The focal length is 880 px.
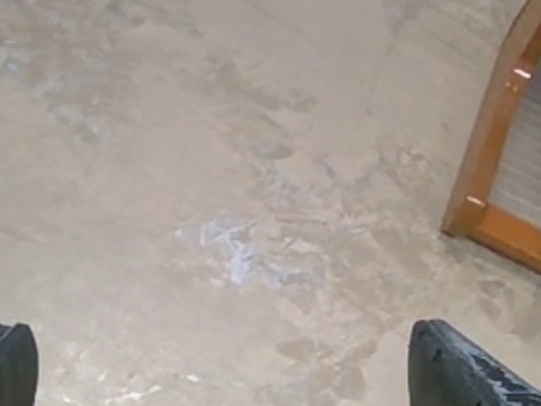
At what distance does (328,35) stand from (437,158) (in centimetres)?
10.7

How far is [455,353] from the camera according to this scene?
12.3 cm

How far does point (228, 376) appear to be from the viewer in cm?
42.7

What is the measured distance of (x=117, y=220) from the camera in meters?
0.457

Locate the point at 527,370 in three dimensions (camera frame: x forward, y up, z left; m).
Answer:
(0.468, -0.088, -0.136)

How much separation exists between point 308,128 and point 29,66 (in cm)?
16.3

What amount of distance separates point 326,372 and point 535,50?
224mm

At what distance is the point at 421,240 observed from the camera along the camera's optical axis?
0.496 meters

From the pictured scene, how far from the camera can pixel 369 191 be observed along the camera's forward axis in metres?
0.506

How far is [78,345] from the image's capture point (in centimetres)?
41.6

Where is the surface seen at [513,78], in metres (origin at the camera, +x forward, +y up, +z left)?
(0.512, 0.072, -0.141)

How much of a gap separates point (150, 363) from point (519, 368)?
195 mm

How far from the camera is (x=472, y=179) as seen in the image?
1.571 feet

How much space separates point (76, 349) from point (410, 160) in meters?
0.227

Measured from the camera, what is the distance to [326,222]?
0.487 metres

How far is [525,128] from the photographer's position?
21.53 inches

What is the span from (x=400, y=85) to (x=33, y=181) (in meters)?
0.236

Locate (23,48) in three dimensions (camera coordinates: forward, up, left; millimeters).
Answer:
(500, 88, 141)
